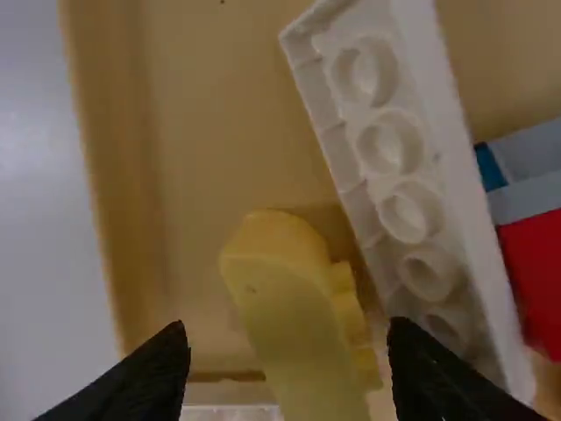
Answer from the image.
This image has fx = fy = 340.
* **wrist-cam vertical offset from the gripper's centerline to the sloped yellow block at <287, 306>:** 2.2 centimeters up.
